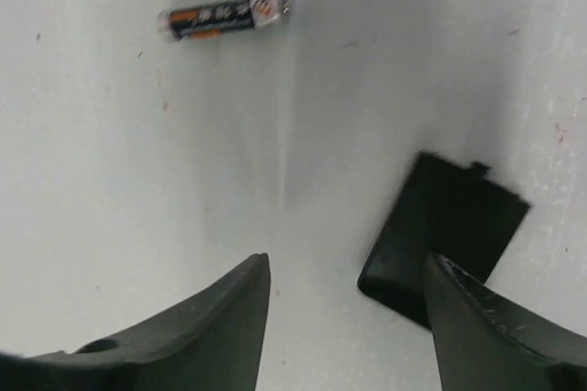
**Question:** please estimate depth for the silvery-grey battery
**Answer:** The estimated depth of the silvery-grey battery from the camera is 0.136 m.

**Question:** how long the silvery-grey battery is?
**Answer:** The actual length of the silvery-grey battery is close to 0.044 m.

